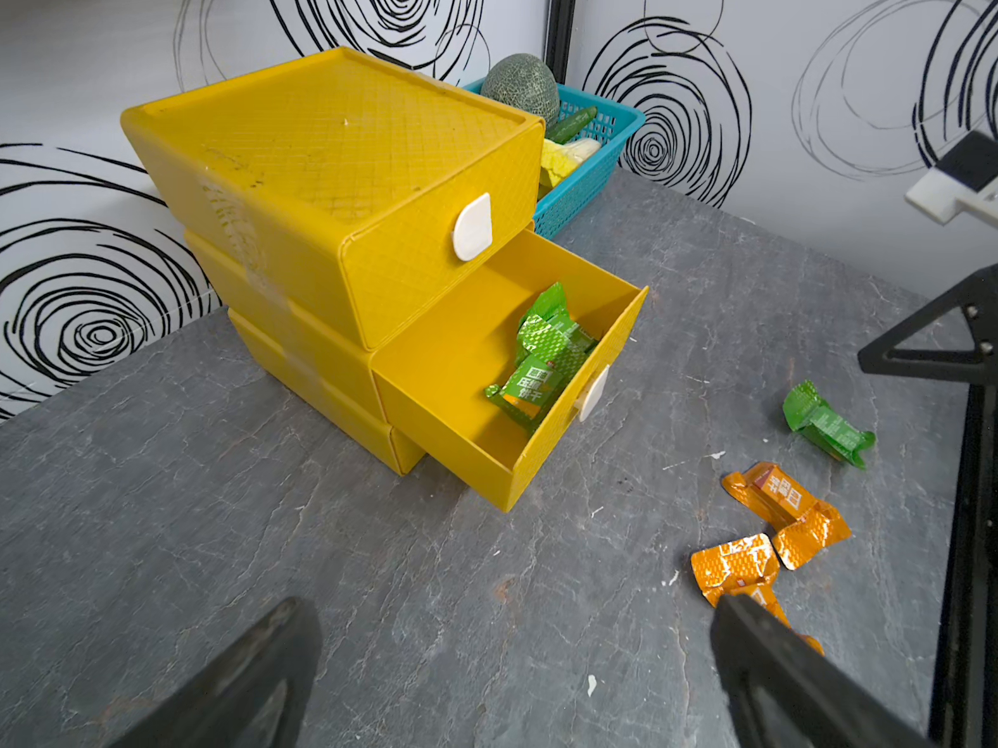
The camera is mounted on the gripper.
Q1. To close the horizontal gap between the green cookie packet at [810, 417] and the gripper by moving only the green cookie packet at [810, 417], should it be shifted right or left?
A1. left

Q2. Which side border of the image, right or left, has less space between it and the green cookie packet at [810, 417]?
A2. right

